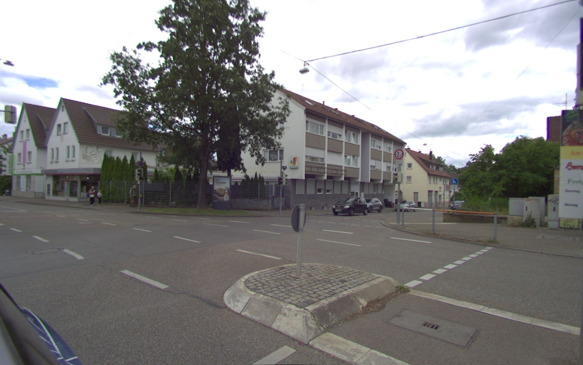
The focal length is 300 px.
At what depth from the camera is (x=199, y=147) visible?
22.9m

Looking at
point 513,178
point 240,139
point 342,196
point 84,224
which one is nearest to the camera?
point 84,224

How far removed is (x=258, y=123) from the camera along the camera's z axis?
66.5ft

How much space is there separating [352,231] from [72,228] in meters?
11.0

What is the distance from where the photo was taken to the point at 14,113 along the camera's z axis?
1732 cm

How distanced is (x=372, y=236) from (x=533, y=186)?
17111 mm

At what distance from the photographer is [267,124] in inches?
820

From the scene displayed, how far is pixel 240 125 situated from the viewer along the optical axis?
22485 millimetres

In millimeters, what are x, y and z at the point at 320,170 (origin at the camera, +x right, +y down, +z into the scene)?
(3546, -1167, 32401)

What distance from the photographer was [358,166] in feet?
129

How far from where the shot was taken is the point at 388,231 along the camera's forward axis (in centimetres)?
1363

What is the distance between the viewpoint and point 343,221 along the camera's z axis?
741 inches

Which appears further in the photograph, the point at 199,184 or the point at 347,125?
the point at 347,125

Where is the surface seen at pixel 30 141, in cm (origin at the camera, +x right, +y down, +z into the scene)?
(-3458, -527, 4089)

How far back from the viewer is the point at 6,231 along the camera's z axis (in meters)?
10.8

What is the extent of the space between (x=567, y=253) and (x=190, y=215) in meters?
18.0

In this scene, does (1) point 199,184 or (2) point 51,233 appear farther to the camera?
(1) point 199,184

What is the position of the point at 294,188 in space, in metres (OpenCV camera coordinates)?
(0.72, 0.74, 31.22)

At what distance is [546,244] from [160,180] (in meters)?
27.6

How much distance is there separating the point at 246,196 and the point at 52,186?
86.7 feet

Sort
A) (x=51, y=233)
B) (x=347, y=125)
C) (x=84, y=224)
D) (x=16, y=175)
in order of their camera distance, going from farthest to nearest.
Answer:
1. (x=16, y=175)
2. (x=347, y=125)
3. (x=84, y=224)
4. (x=51, y=233)

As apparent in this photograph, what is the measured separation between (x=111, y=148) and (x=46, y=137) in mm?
13388

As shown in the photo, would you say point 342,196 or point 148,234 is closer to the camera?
point 148,234
